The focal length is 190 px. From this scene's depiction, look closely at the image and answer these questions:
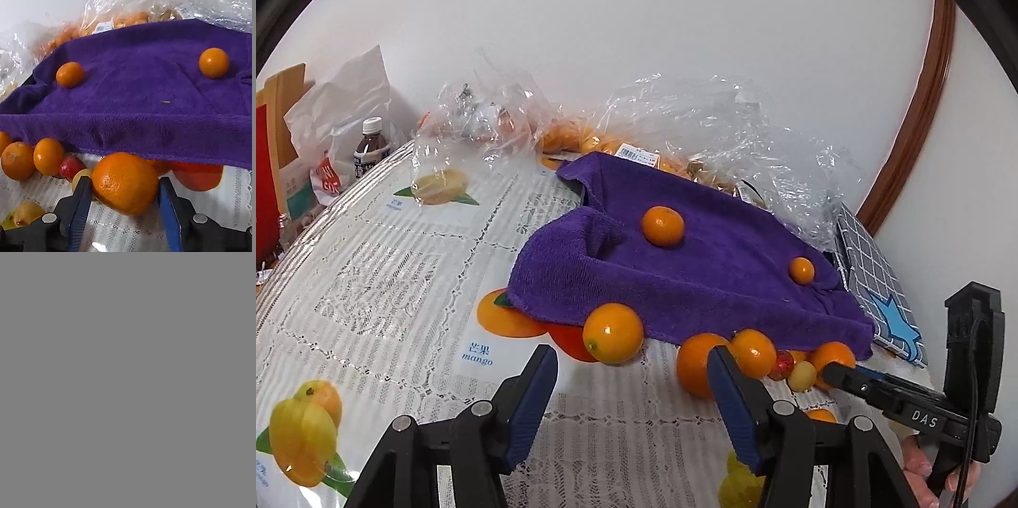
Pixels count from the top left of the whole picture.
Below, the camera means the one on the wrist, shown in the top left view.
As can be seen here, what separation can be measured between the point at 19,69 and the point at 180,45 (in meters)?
0.345

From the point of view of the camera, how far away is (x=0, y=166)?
0.685ft

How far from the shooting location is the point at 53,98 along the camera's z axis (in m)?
0.268

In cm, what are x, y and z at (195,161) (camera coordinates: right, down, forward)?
(5.1, 2.5, 13.4)

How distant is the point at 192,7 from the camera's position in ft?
0.828

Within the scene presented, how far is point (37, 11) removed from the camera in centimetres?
48.8

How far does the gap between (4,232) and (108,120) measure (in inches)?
4.05

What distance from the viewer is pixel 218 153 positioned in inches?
4.84

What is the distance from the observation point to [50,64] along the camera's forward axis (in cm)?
31.2

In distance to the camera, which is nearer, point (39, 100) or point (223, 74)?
point (223, 74)

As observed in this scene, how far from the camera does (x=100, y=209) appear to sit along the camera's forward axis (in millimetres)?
136

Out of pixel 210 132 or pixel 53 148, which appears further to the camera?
pixel 53 148

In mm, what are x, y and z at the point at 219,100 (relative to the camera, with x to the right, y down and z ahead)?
(87, -24, 164)

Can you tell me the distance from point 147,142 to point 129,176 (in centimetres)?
4.2

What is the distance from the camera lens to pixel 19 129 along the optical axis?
0.678 feet

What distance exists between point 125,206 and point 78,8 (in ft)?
1.741

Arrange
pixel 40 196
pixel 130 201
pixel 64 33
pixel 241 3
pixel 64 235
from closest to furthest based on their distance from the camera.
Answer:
pixel 64 235
pixel 130 201
pixel 40 196
pixel 241 3
pixel 64 33
